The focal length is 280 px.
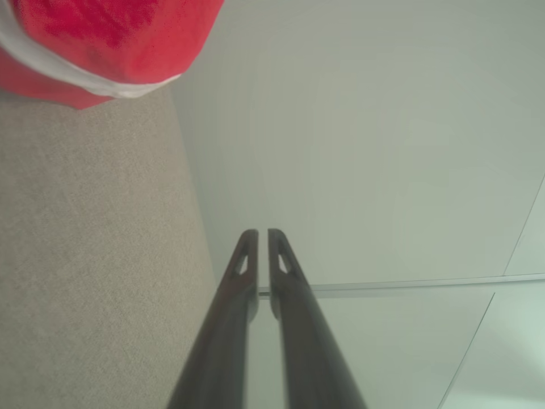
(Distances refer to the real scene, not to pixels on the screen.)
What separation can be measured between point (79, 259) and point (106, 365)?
0.086 m

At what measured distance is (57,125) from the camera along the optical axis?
16.3 centimetres

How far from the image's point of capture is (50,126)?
15.8 cm

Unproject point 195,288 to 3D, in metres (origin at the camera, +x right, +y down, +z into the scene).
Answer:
(-0.115, 0.125, 0.414)

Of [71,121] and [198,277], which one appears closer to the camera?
[71,121]

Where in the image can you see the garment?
(91,40)

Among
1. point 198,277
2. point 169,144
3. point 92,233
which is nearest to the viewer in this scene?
point 92,233

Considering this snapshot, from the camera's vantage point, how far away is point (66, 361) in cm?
16.5

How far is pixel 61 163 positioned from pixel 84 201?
0.097 ft

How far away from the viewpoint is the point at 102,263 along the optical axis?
0.655 ft

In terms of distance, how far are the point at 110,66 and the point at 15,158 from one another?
82 millimetres

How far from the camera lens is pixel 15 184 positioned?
13.7 cm

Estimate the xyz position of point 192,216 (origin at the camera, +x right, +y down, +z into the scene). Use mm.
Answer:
(-126, 20, 436)

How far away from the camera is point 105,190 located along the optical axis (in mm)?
206

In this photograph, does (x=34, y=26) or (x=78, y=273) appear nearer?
(x=34, y=26)

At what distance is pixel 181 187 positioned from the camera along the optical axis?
0.387 meters

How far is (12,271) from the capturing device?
0.441 ft

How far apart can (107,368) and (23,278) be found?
103 mm
